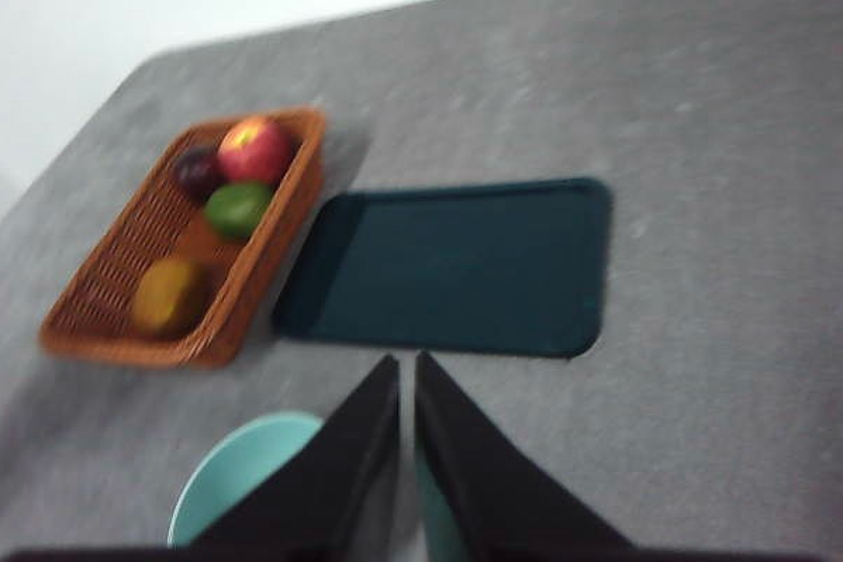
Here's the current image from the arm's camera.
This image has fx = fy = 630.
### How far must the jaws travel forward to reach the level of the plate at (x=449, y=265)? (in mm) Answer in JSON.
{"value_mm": 356}

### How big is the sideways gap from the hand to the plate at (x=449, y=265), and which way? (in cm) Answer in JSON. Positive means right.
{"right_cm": 3.6}

